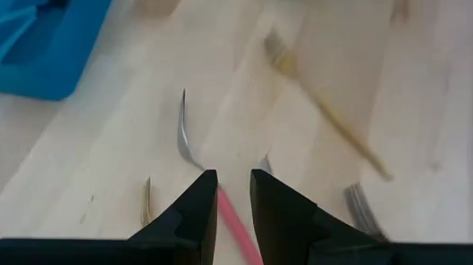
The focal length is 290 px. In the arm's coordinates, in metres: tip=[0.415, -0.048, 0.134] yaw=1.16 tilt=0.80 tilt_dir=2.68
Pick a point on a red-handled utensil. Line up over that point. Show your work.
Red-handled utensil: pixel (240, 236)
Spot straight below the gripper: (209, 229)
Gap right in the image: about 0.024 m
Gap up in the image: about -0.007 m
Image right, in the arm's axes = (cos(yaw), sin(yaw)) = (cos(1.16), sin(1.16)) = (0.399, 0.917)
Image up, in the arm's axes = (-sin(yaw), cos(yaw)) = (-0.917, 0.399)
Move = gap right * image right + gap up * image up = 0.024 * (0.399, 0.917) + (-0.007) * (-0.917, 0.399) = (0.016, 0.019) m
Goal = tip + move = (0.415, -0.048) + (0.016, 0.019) = (0.431, -0.029) m
Length of the move = sqrt(0.016^2 + 0.019^2) = 0.025 m
Lined up before the move (within 0.02 m)? 0.025 >= 0.02, so no
